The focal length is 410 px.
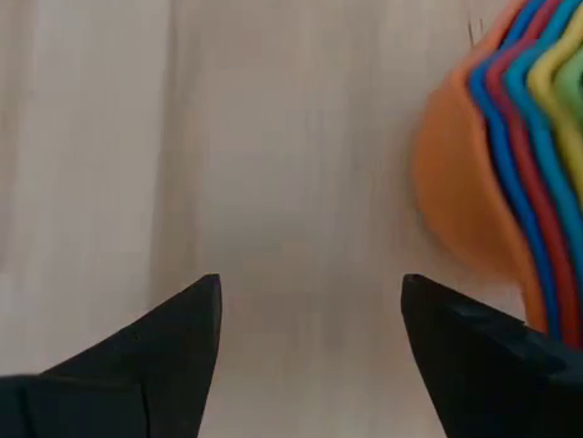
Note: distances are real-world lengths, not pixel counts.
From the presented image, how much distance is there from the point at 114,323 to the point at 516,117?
12.1 centimetres

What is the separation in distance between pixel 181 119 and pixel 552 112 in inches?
4.03

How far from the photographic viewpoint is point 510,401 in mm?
67

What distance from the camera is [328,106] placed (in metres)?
0.14

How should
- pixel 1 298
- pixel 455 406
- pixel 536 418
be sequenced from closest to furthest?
pixel 536 418 < pixel 455 406 < pixel 1 298

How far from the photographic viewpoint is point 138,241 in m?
0.13

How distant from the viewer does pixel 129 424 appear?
5.3cm

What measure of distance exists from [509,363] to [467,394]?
0.051 ft

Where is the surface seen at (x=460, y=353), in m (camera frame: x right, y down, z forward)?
(0.033, 0.026, 0.081)

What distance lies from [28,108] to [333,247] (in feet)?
0.35

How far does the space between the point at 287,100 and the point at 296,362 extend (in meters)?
0.09

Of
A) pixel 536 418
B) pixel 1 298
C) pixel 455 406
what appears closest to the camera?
pixel 536 418

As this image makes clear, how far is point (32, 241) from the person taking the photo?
12.6 centimetres

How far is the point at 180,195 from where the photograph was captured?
132 mm

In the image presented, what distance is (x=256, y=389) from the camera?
12.9cm

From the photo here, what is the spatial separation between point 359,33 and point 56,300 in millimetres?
133

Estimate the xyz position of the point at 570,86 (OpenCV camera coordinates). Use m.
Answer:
(0.051, -0.024, 0.076)

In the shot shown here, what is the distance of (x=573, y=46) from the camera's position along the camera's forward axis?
7.7 cm

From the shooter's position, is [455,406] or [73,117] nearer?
[455,406]

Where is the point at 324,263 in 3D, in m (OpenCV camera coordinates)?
(0.010, 0.014, 0.134)

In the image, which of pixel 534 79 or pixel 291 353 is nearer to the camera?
pixel 534 79

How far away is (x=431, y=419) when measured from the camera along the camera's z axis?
0.441 ft
